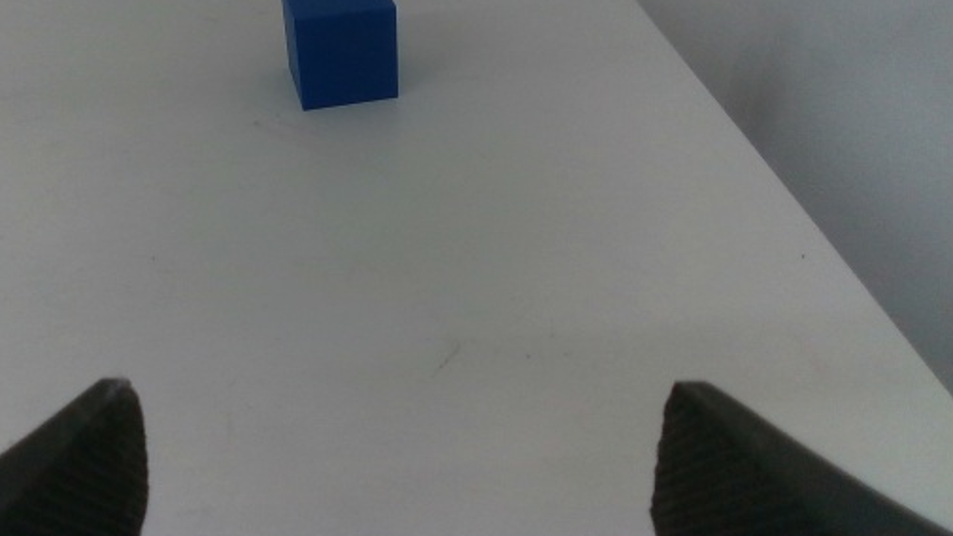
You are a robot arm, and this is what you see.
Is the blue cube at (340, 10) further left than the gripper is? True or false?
True.

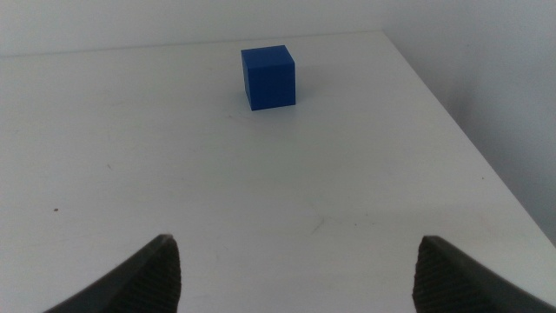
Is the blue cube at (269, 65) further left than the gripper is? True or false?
True.

